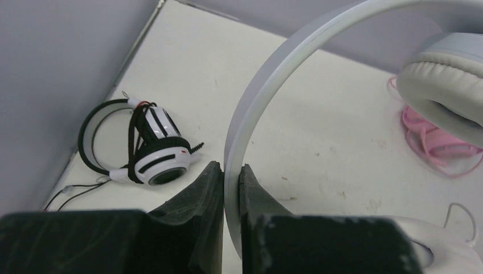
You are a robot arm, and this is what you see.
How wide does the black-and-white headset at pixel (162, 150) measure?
5.7 inches

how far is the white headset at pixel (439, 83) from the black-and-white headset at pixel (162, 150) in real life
13.8 inches

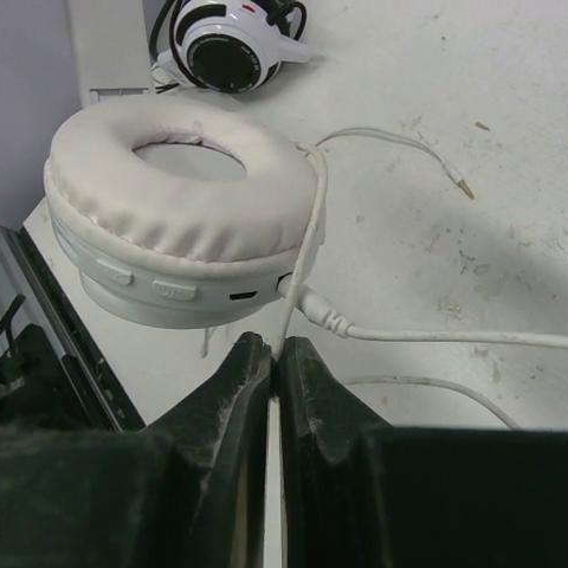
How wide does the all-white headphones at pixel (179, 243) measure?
2.9 inches

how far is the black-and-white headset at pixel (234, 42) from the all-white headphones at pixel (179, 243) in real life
14.1 inches

